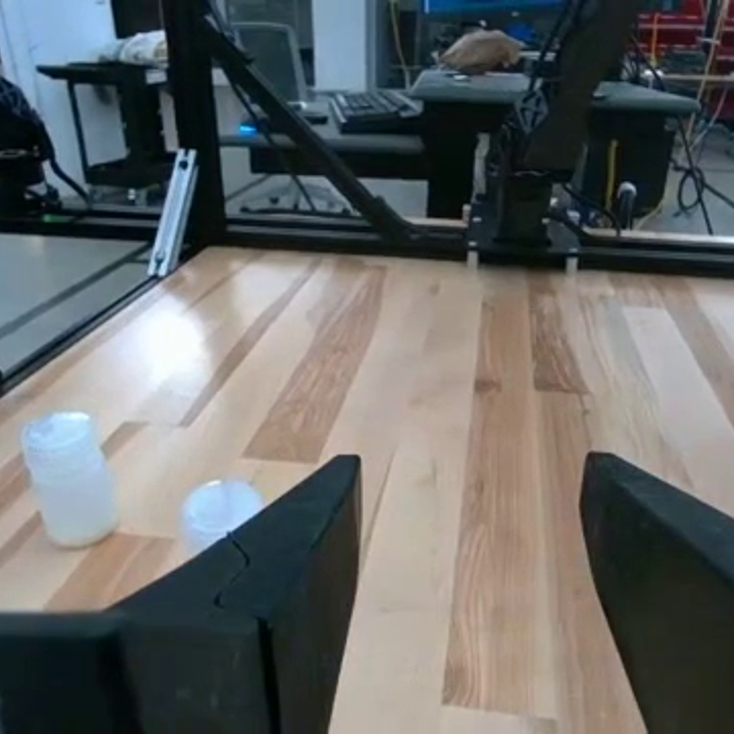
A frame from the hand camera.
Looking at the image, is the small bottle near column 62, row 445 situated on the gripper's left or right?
The small bottle near column 62, row 445? left.
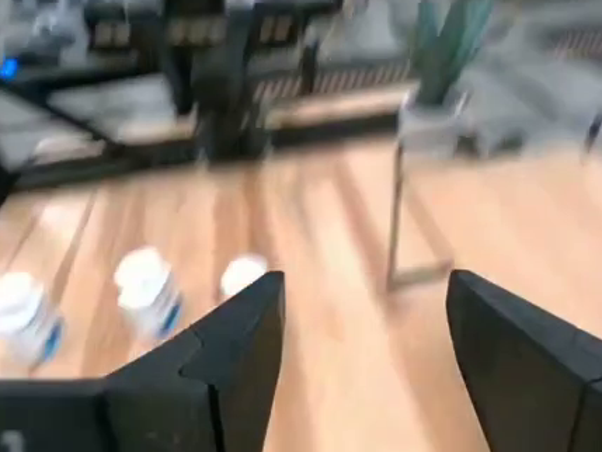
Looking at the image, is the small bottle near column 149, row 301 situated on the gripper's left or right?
The small bottle near column 149, row 301? left.
